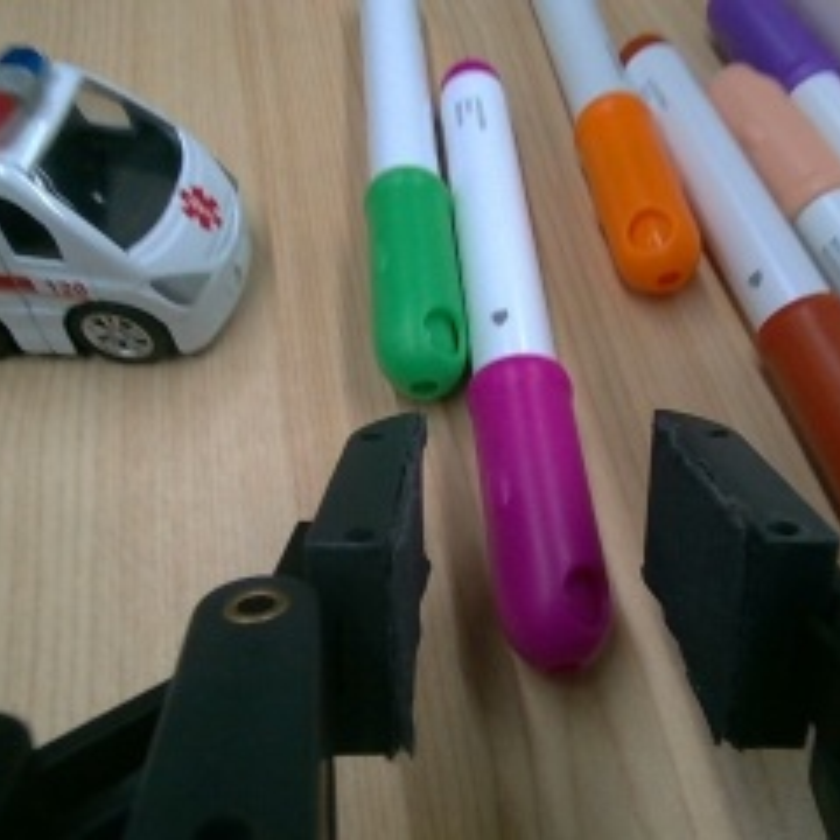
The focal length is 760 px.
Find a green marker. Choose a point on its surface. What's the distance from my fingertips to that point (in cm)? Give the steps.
Where the fingertips would meet: at (535, 465), depth ≈ 11.2 cm
Green marker: at (414, 292), depth ≈ 13.1 cm
Ahead = object depth - fingertip depth = 13.1 - 11.2 = 1.9 cm
Right of the fingertips ≈ -1.9 cm
Down from the fingertips ≈ -2.9 cm
Distance = sqrt(ahead^2 + right^2 + down^2) = sqrt(1.9^2 + (-1.9)^2 + (-2.9)^2) = 4.0 cm
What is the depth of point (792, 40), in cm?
17.6
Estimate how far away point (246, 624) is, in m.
0.062
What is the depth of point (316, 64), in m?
0.191
